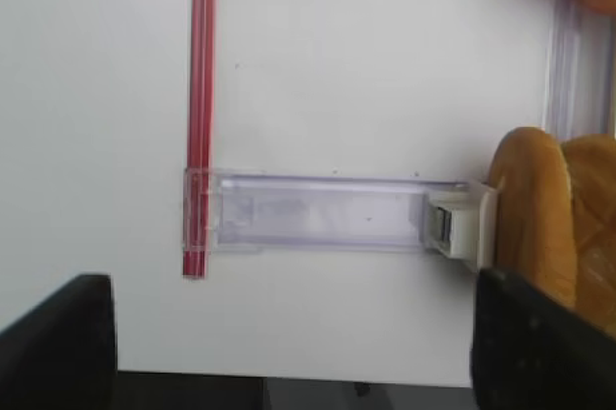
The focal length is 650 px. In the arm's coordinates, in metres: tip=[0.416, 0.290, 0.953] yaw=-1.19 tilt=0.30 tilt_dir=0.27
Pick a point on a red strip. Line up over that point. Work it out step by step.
Red strip: at (201, 110)
Going straight down, the gripper lands at: (275, 194)
Error right in the picture ≈ -0.034 m
Error up in the picture ≈ 0.039 m
Picture right, in the arm's axes = (cos(yaw), sin(yaw)) = (cos(-1.19), sin(-1.19)) = (0.372, -0.928)
Picture up, in the arm's axes = (-sin(yaw), cos(yaw)) = (0.928, 0.372)
Move = error right × picture right + error up × picture up = -0.034 × (0.372, -0.928) + 0.039 × (0.928, 0.372) = (0.024, 0.046) m
Target = tip + move = (0.416, 0.290) + (0.024, 0.046) = (0.440, 0.336) m
Distance to move = √(0.024² + 0.046²) = 0.052 m
Lined up before the move (within 0.02 m)? 0.052 ≥ 0.02, so no
